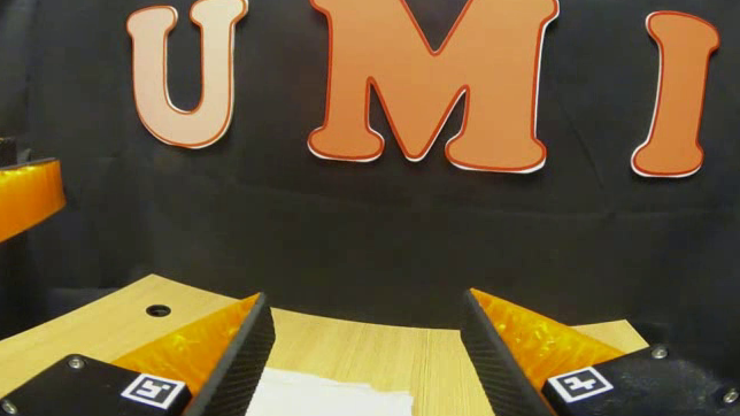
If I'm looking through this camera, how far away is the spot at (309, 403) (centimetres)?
around 44.8 centimetres

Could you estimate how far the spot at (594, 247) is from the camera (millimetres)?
around 556 millimetres

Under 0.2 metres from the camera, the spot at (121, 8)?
no

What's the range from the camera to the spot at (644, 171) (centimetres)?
around 47.7 centimetres

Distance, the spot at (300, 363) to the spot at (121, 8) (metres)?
around 0.879 metres

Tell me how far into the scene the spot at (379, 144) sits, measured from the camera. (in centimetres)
around 54.3 centimetres

